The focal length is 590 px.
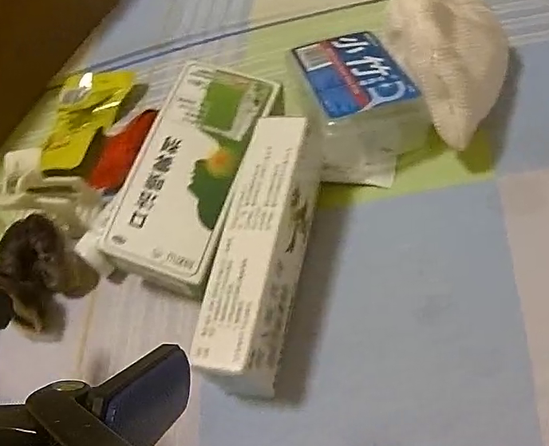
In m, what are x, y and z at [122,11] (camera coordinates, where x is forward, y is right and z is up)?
(0.506, -0.142, 0.188)

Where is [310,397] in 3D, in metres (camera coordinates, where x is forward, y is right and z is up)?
(0.252, 0.014, -0.076)

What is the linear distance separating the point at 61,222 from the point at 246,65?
162 millimetres

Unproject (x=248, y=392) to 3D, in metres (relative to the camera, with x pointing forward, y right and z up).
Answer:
(0.252, -0.013, -0.073)

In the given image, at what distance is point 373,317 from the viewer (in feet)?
0.866

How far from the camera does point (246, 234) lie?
258mm

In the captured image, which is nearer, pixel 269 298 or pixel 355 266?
pixel 269 298

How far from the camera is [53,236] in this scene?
12.67 inches

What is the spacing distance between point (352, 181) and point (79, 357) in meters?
0.175

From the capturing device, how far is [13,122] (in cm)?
46.0

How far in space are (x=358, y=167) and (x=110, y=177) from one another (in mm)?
157

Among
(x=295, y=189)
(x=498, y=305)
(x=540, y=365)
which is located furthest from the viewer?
(x=295, y=189)

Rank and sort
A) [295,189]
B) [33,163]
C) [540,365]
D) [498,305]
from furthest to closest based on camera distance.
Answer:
[33,163] → [295,189] → [498,305] → [540,365]

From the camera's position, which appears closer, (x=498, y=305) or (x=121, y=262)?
(x=498, y=305)

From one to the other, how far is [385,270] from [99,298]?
0.527 feet

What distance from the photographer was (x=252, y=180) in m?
0.273

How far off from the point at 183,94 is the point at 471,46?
15.0 centimetres

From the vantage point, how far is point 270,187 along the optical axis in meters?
0.267

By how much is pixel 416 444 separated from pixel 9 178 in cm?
27.9

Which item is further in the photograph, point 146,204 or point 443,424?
point 146,204

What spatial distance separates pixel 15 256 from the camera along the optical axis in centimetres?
32.1

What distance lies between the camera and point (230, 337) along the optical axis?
236mm

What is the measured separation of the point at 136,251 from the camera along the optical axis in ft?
0.918
